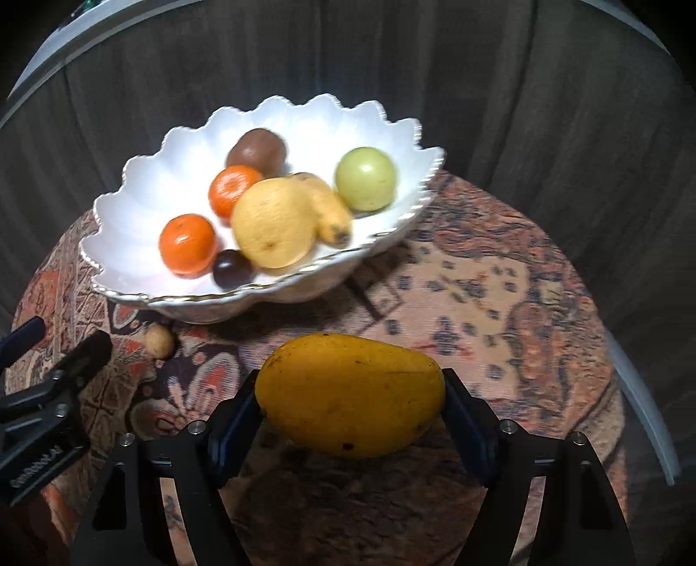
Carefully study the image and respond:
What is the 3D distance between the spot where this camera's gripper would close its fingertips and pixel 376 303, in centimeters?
5.4

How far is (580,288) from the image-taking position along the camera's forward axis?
0.562ft

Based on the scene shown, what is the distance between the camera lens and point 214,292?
0.161 meters

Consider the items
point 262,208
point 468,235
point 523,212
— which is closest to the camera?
point 262,208

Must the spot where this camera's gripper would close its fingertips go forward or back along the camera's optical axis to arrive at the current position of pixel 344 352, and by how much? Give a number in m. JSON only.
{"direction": "back", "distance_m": 0.034}

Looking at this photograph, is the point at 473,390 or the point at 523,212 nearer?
the point at 473,390

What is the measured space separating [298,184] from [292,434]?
13.2cm

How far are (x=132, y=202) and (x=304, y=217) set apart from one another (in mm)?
182

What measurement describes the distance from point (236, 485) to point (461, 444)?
11.2 centimetres

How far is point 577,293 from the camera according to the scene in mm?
170

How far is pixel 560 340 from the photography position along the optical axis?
0.151 metres

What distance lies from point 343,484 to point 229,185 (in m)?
0.209

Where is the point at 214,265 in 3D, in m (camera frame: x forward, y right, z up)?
(0.151, -0.085, 0.021)

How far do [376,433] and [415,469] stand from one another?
0.189ft

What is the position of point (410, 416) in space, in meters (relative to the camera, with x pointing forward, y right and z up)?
(0.086, 0.021, -0.041)

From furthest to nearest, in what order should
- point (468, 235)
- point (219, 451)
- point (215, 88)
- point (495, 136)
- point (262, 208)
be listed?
point (215, 88) > point (495, 136) > point (468, 235) > point (262, 208) > point (219, 451)

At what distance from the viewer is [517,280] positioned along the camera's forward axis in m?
0.178

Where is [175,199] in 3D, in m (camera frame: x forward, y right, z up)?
(0.211, -0.174, 0.098)

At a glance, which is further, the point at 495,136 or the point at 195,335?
the point at 495,136

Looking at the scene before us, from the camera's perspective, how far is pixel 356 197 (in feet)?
0.579

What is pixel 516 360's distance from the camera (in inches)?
5.65

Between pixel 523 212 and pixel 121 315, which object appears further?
pixel 523 212

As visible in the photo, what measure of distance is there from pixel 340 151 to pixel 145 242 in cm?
20.0

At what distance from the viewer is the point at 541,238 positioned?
19.4 centimetres

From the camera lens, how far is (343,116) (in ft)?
0.769

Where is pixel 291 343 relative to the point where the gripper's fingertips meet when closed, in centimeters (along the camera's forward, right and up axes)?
(-2.9, -2.4, 2.0)

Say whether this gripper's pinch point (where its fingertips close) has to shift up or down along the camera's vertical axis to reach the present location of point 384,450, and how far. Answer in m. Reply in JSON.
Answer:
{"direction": "down", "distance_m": 0.017}
